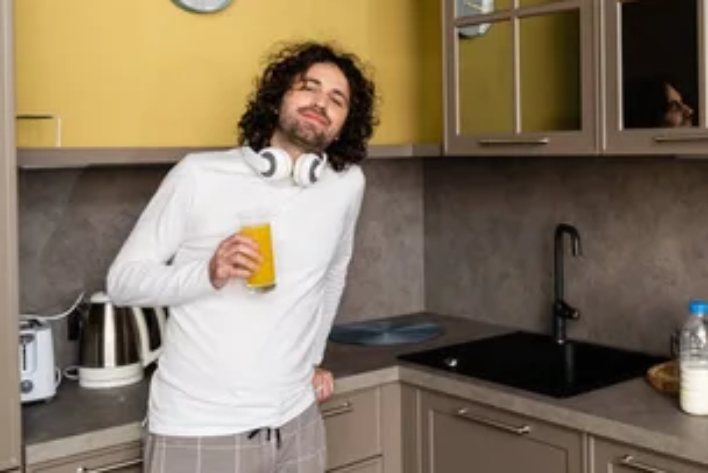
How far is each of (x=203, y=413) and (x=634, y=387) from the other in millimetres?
1009

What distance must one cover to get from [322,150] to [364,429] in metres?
0.86

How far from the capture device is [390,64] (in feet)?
9.50

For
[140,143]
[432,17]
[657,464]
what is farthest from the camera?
[432,17]

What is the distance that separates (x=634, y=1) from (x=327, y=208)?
0.84 meters

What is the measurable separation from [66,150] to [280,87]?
22.5 inches

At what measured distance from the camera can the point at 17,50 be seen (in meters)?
2.27

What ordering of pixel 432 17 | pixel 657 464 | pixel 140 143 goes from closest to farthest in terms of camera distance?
pixel 657 464
pixel 140 143
pixel 432 17

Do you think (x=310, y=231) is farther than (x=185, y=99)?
No

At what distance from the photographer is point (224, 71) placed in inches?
102

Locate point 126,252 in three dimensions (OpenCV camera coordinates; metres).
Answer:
(-0.45, 0.03, 1.94)

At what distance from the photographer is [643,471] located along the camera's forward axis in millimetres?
1924

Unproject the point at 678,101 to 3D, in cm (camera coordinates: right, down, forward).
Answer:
(71, -30, 196)

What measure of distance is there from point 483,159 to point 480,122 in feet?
1.85

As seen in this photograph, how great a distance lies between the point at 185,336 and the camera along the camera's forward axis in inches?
76.9

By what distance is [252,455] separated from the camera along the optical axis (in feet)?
6.44

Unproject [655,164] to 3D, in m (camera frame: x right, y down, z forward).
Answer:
(0.84, -0.20, 2.52)

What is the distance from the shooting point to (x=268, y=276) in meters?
1.78

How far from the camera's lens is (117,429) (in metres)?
2.15

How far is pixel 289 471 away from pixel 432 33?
4.96 feet

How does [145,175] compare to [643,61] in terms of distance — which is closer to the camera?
[643,61]

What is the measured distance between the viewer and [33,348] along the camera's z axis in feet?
7.52
